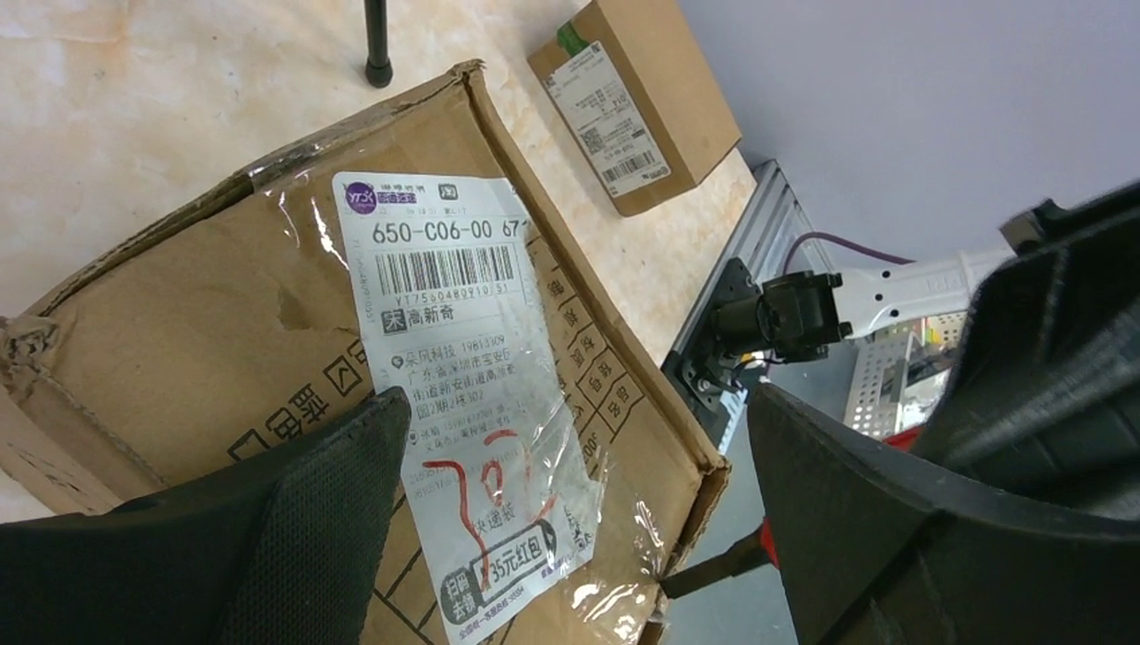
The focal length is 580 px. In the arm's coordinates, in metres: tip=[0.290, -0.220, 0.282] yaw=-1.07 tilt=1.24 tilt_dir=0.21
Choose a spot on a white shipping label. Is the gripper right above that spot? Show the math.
White shipping label: pixel (504, 496)
Going straight down, the gripper lands at: (505, 409)
Offset right in the picture: about -0.001 m
Offset up in the picture: about -0.025 m
Picture right, in the arm's axes = (cos(yaw), sin(yaw)) = (cos(-1.07), sin(-1.07)) = (0.480, -0.877)
Picture up, in the arm's axes = (-sin(yaw), cos(yaw)) = (0.877, 0.480)
Move = offset right * picture right + offset up * picture up = -0.001 * (0.480, -0.877) + (-0.025) * (0.877, 0.480) = (-0.022, -0.011) m
New position = tip + move = (0.290, -0.220) + (-0.022, -0.011) = (0.268, -0.231) m
Length of the move = sqrt((-0.022)^2 + (-0.011)^2) = 0.025 m
Lined up (within 0.02 m)? 0.025 >= 0.02, so no
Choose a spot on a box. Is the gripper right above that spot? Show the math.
Box: pixel (619, 66)
Going straight down, the gripper lands at: (505, 409)
Offset right in the picture: about 0.198 m
Offset up in the picture: about 0.317 m
Picture right, in the arm's axes = (cos(yaw), sin(yaw)) = (cos(-1.07), sin(-1.07)) = (0.480, -0.877)
Picture up, in the arm's axes = (-sin(yaw), cos(yaw)) = (0.877, 0.480)
Move = offset right * picture right + offset up * picture up = 0.198 * (0.480, -0.877) + 0.317 * (0.877, 0.480) = (0.373, -0.021) m
New position = tip + move = (0.290, -0.220) + (0.373, -0.021) = (0.663, -0.241) m
Length of the move = sqrt(0.373^2 + (-0.021)^2) = 0.374 m
Lined up (within 0.02 m)? 0.374 >= 0.02, so no
